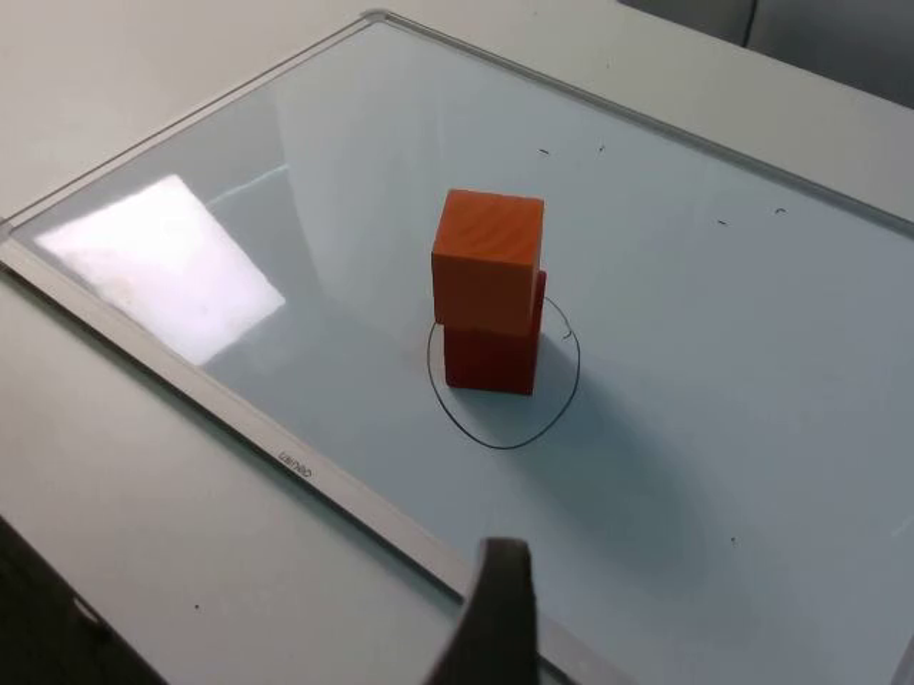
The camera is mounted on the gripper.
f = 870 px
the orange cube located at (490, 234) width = 5.0 cm
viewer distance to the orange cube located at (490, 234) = 41.3 cm
